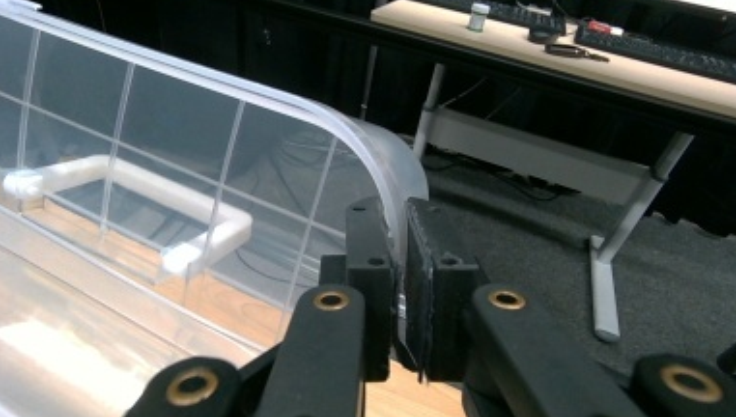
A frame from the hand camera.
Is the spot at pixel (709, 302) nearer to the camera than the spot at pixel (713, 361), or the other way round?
The spot at pixel (713, 361) sits closer.

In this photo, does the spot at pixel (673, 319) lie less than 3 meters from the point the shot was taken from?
yep

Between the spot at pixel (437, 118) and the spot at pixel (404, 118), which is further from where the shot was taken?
The spot at pixel (404, 118) is farther.

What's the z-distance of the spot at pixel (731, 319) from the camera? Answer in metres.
The depth is 1.43 meters.

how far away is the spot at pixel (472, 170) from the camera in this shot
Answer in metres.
1.94 meters or so.

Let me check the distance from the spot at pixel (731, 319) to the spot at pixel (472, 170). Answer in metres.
About 1.05 meters, straight-line.

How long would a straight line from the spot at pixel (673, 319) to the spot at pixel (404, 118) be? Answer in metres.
Looks like 1.28 meters.

